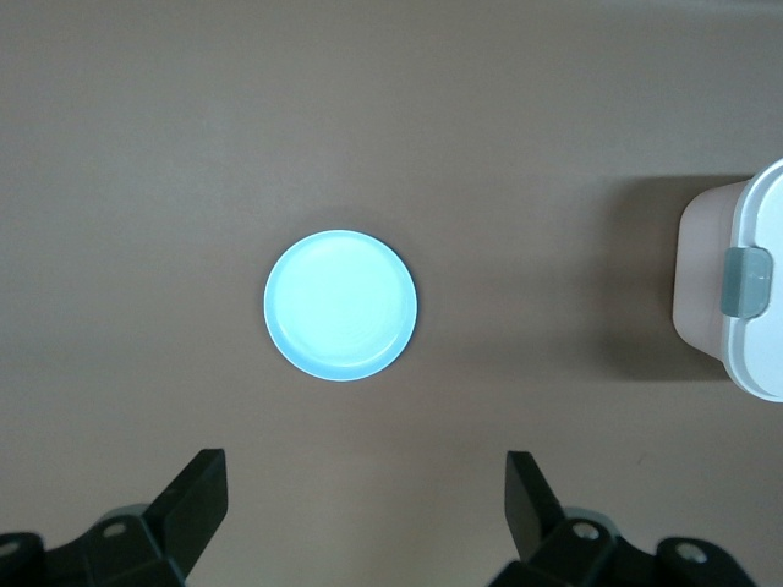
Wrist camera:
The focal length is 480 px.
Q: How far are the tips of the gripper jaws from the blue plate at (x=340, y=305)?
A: 431 mm
